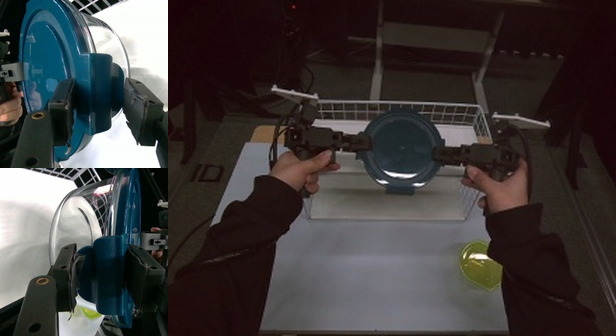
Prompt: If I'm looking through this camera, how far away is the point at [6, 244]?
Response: Depth: 0.356 meters.

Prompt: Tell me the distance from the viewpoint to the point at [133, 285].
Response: Roughly 0.087 meters from the viewpoint.

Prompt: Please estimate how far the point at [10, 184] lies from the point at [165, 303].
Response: 0.421 meters or so.

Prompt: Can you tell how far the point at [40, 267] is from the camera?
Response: That's 0.405 meters.

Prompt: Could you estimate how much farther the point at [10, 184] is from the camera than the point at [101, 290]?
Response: 0.275 meters behind.

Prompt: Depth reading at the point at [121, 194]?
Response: 0.107 meters from the camera.

